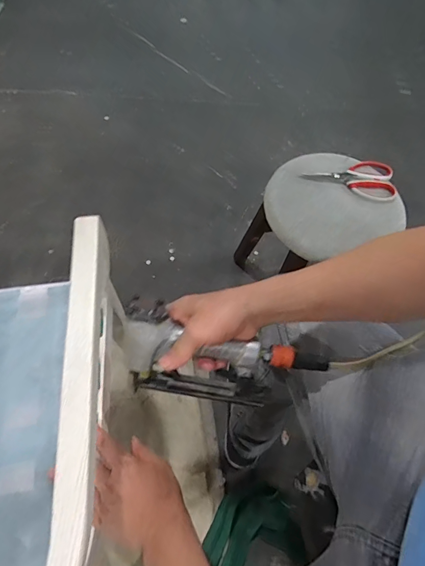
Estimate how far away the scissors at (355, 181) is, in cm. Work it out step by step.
Opposite edges: (301, 173), (392, 198)
Real size across the line of sight ≈ 19.7 cm
Size in pixels = sqrt((392 - 301)^2 + (198 - 173)^2) = 94 px
Focal length ≈ 370 px
Distance from the camera = focal length * real size / size in pixels = 370 * 19.7 / 94 = 77.5 cm
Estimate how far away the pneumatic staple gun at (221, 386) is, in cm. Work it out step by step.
Opposite edges: (127, 365), (265, 388)
Real size across the line of sight ≈ 17.9 cm
Size in pixels = sqrt((265 - 127)^2 + (388 - 365)^2) = 140 px
Distance from the camera = focal length * real size / size in pixels = 370 * 17.9 / 140 = 47.3 cm
